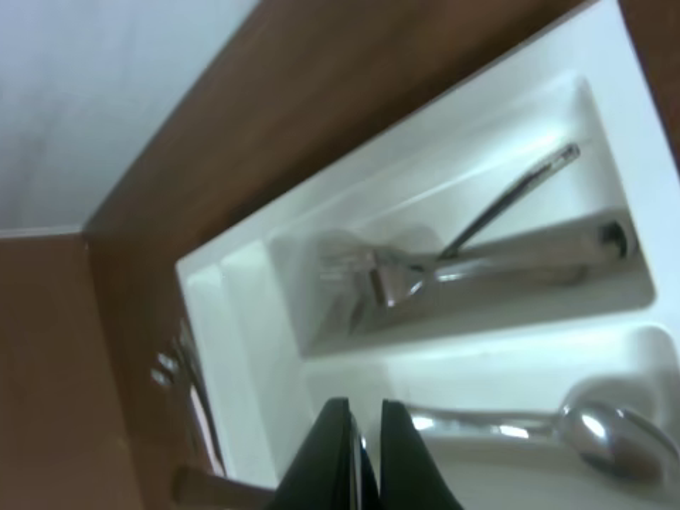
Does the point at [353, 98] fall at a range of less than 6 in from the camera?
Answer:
no
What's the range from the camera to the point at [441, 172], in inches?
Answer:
approximately 10.8 in
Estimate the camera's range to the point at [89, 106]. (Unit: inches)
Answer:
approximately 19.8 in
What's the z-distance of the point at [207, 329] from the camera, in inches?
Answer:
approximately 18.1 in
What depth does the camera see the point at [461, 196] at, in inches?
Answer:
approximately 10.9 in
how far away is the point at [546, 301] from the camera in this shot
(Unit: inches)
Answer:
approximately 9.0 in
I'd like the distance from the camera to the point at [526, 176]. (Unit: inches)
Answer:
approximately 9.6 in
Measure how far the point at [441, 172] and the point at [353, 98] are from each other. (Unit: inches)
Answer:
approximately 4.0 in
